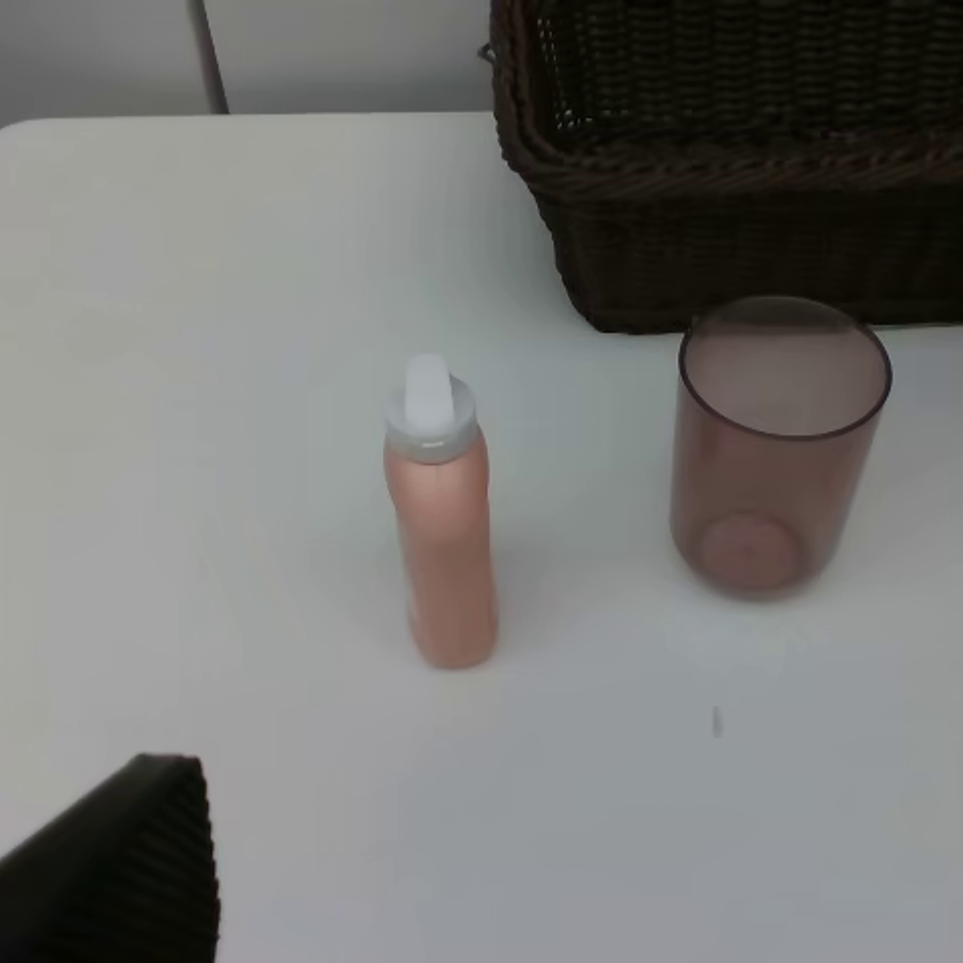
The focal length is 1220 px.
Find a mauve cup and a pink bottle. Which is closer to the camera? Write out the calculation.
Mauve cup: pixel (785, 380), depth ≈ 43.9 cm
Pink bottle: pixel (436, 452), depth ≈ 37.1 cm
Compare the depths: 37.1 < 43.9
Closer: pink bottle
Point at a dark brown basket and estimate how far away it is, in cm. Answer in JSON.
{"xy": [899, 161], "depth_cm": 46.5}
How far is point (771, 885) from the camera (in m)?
0.388
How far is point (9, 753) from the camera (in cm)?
41.9
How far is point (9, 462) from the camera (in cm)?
50.5
